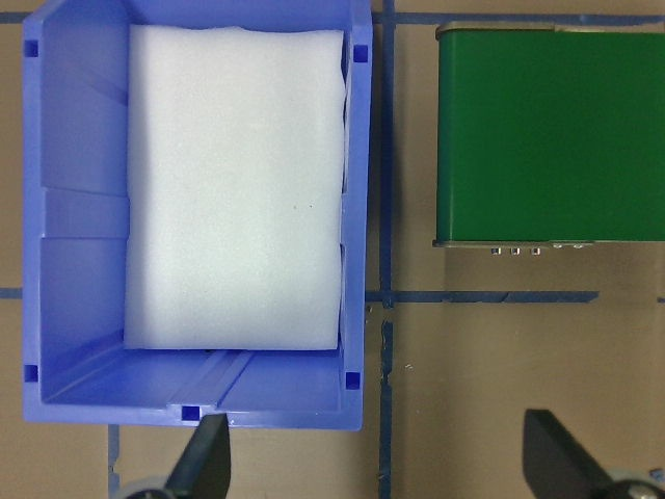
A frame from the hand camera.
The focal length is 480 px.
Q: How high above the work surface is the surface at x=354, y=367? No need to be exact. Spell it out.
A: five inches
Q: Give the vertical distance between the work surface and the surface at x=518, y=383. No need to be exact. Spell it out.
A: zero inches
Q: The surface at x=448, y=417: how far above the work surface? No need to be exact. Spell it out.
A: zero inches
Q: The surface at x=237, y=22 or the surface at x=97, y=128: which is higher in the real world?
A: the surface at x=97, y=128
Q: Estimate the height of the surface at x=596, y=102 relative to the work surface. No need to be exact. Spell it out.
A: three inches
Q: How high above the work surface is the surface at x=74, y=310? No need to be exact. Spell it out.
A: four inches
